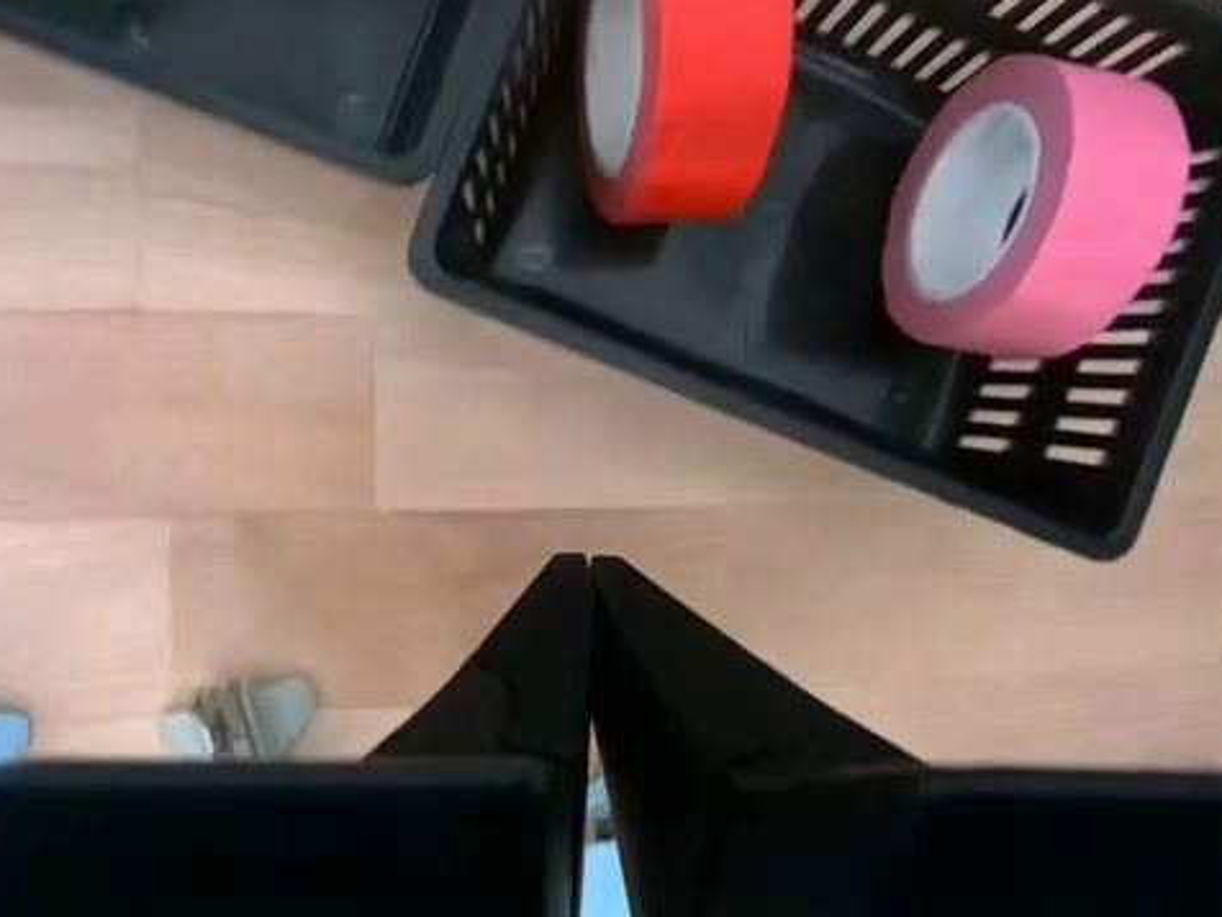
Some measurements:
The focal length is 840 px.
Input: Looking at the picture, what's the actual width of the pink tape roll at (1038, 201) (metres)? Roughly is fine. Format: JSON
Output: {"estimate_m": 0.06}
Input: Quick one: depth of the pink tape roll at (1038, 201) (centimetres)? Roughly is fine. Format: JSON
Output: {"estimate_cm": 16}
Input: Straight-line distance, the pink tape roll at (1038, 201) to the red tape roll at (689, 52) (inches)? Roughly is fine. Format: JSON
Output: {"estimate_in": 3}
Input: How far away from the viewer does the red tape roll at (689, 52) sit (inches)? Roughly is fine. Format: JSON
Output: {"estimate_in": 6}
